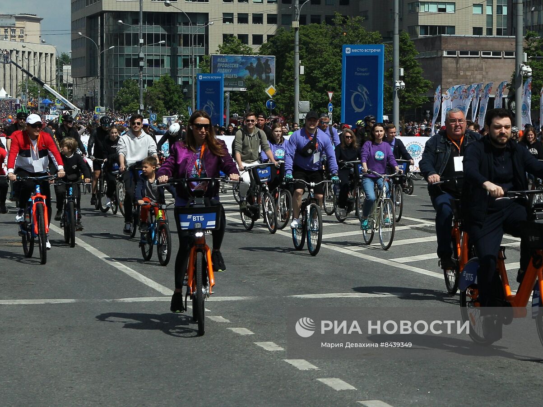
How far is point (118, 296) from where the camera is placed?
9.89 metres

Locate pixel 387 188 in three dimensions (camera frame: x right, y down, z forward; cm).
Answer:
(179, -23, 1561)

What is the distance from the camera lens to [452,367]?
666 cm

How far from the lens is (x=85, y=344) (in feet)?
24.8

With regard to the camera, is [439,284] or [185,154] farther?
[439,284]

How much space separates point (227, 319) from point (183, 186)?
1.19m

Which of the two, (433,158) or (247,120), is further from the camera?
(247,120)

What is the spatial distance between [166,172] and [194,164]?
0.81 feet

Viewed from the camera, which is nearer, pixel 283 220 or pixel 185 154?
pixel 185 154

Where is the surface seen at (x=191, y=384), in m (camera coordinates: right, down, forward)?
(-0.49, 1.11, 6.26)

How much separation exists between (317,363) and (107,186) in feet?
42.1

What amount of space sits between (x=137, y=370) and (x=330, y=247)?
7.77 metres

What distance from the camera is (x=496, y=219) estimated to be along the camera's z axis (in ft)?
23.2

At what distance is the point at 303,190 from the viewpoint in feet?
46.8

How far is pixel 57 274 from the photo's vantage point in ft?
37.7

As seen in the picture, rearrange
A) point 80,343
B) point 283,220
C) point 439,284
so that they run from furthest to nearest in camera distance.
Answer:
point 283,220 > point 439,284 > point 80,343

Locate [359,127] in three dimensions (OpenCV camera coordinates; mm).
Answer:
(2060, -1782, 23596)

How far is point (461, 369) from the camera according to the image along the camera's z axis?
6576mm

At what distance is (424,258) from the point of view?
13042 millimetres

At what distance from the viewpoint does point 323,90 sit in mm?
71889

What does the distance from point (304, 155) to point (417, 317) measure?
5937 mm

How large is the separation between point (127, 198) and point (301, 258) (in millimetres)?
3338

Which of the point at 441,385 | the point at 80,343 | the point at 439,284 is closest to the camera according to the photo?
the point at 441,385
